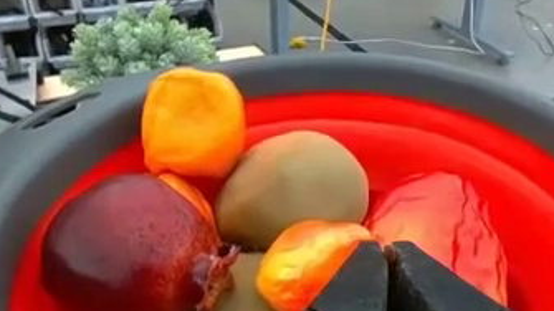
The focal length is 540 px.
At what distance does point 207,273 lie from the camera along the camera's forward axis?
15.0 cm

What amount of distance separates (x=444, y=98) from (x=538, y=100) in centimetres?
3.9

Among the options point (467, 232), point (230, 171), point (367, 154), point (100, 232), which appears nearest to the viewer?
point (100, 232)

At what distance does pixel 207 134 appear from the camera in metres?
0.193

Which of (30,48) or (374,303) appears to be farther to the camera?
(30,48)

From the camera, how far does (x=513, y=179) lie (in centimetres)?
20.0

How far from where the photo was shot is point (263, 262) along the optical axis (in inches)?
6.16

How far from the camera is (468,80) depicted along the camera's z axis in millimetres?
218

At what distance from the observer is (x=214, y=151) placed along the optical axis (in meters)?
0.194

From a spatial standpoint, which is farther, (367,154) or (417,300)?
(367,154)

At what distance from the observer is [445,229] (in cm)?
16.8

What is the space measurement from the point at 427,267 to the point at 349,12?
3653 millimetres

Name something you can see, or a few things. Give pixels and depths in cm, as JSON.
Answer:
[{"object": "dark red ball", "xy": [131, 260], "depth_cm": 14.3}]

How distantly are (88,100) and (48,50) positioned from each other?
6.908ft

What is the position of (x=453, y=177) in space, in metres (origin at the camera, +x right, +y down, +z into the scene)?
(0.066, 0.008, 0.193)

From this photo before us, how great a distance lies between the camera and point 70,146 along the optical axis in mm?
187

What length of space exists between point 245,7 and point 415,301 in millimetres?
3608

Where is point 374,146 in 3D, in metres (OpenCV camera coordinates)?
(0.043, -0.004, 0.233)
